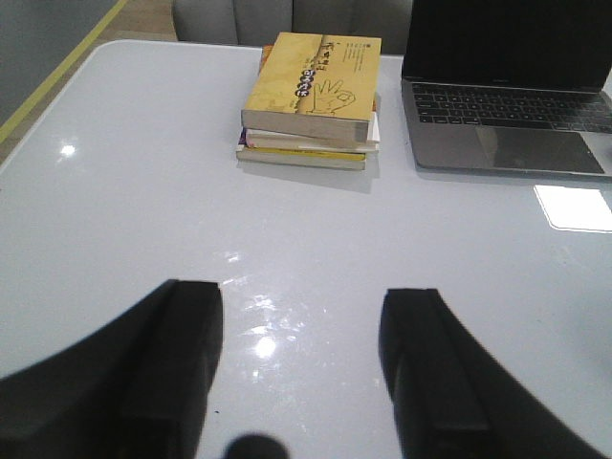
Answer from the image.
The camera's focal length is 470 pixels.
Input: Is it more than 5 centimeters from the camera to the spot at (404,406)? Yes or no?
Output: yes
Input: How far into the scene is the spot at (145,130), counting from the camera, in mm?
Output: 593 millimeters
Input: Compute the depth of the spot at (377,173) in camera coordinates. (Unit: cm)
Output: 55.3 centimeters
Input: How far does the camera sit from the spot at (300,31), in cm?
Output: 102.2 centimeters
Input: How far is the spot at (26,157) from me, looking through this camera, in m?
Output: 0.543 meters
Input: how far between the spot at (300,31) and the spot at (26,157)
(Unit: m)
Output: 0.657 meters
